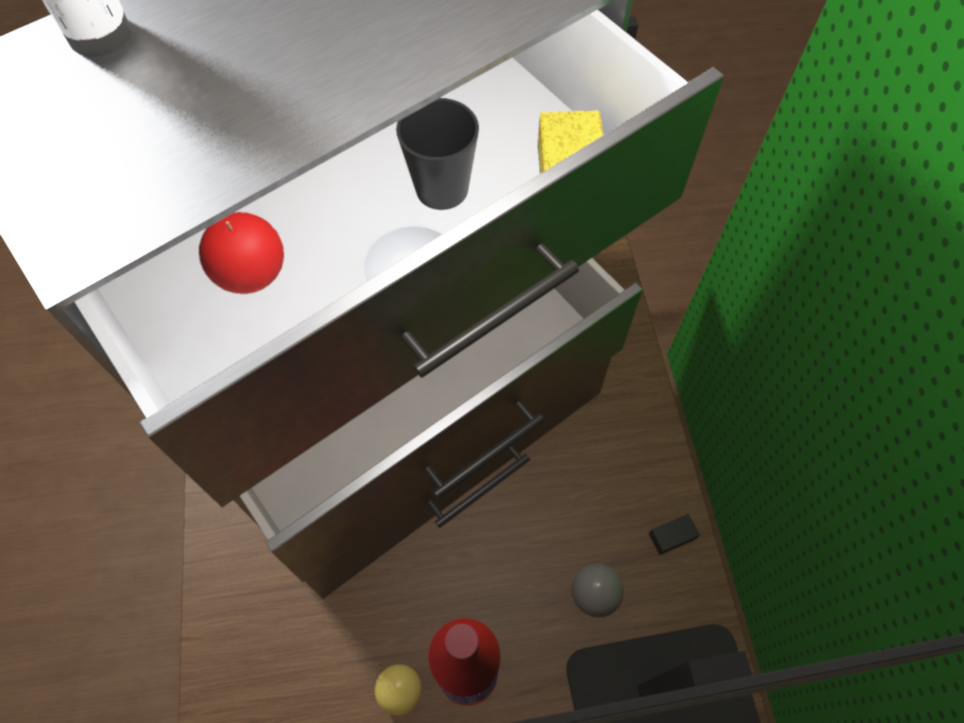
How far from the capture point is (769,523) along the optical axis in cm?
139.7

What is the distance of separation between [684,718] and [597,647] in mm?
131

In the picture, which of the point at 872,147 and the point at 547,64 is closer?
the point at 547,64

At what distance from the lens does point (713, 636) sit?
3.225ft

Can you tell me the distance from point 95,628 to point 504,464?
103.8 cm

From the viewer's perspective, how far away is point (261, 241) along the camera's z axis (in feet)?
2.05

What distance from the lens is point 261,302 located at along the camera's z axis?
2.182ft

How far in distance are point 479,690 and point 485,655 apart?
0.05 m

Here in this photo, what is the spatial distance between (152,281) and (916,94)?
0.82 metres

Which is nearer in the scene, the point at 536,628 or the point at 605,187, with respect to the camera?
the point at 605,187

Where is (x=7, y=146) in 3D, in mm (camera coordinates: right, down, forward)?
(-337, -152, 546)

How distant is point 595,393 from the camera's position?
3.694 feet

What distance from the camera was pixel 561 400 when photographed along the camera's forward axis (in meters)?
1.04

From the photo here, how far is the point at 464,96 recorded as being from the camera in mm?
776

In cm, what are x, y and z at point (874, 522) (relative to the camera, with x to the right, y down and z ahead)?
(53.5, 21.9, 105.0)

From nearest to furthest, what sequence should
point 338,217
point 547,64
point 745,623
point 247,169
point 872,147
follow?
1. point 247,169
2. point 338,217
3. point 547,64
4. point 872,147
5. point 745,623

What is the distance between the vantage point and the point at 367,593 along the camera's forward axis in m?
1.02
